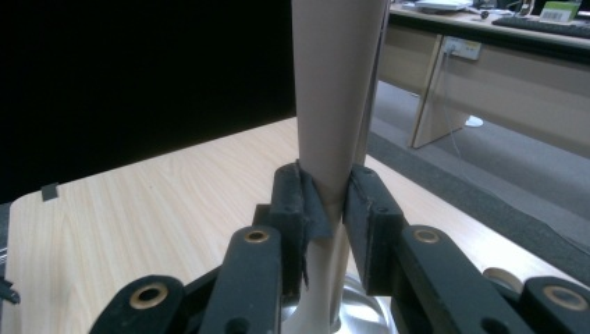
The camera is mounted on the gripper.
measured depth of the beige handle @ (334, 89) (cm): 8
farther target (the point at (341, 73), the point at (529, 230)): point at (529, 230)
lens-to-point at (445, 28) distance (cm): 116
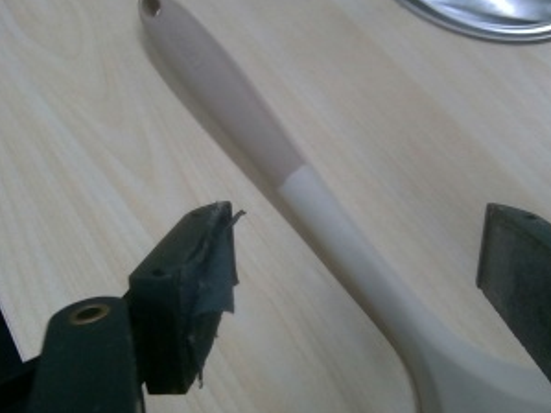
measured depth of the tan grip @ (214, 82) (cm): 19
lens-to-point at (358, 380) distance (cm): 14
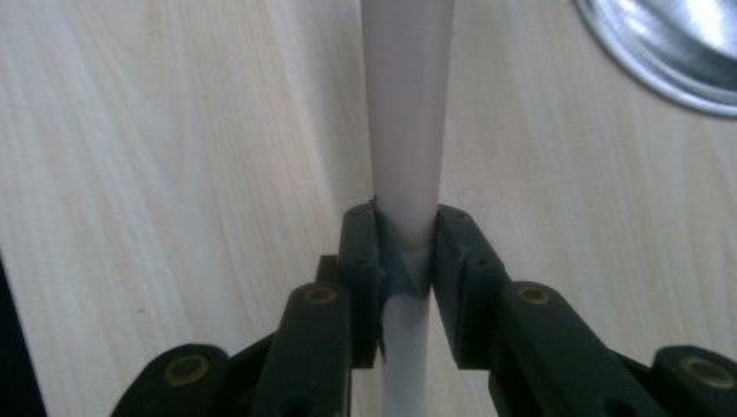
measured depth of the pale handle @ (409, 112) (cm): 8
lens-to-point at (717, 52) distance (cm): 15
